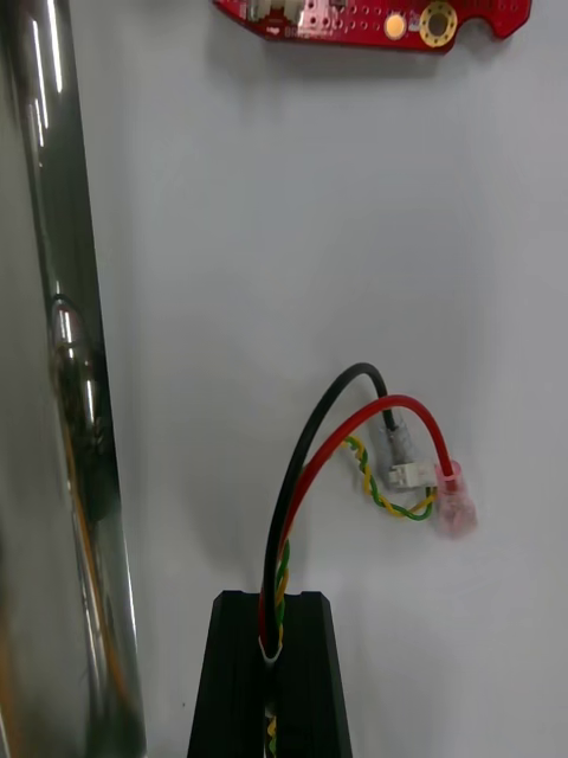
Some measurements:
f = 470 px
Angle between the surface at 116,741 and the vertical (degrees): 40
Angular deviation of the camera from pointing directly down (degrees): 18
